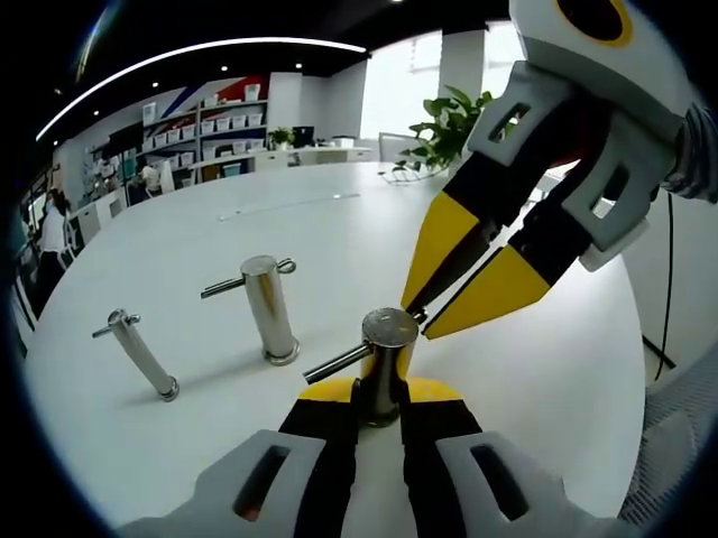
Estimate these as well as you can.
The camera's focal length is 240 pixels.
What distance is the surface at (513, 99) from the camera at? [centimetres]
Around 7 centimetres

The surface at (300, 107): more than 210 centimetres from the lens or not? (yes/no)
Yes

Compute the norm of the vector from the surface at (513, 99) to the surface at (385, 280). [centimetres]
Around 18 centimetres

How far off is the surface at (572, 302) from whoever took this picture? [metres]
Around 0.21 metres

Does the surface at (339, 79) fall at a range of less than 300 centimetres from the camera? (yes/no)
No

